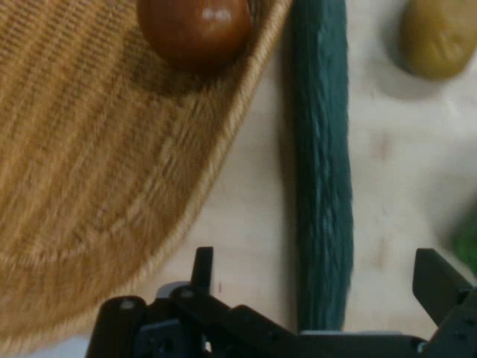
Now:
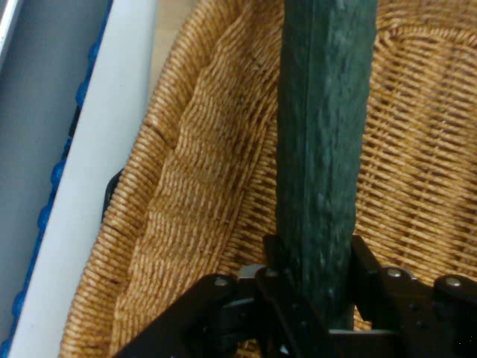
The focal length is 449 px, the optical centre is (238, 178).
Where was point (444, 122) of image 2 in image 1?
out of view
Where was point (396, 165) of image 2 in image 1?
out of view
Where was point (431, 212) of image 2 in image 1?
[107, 35]
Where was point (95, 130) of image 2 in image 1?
out of view
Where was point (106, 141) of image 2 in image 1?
out of view
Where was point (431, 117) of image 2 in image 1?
out of view
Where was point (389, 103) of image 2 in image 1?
out of view
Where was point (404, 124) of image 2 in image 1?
out of view
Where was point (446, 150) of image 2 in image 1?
out of view
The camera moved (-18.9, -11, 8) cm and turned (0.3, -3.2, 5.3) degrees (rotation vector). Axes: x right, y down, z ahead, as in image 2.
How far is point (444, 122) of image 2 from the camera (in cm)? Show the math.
In image 1: out of view, so can't triangulate
Depth by eye ≈ 25.2 cm
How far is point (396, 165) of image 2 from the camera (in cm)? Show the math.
In image 1: out of view, so can't triangulate
Depth by eye ≈ 25.2 cm
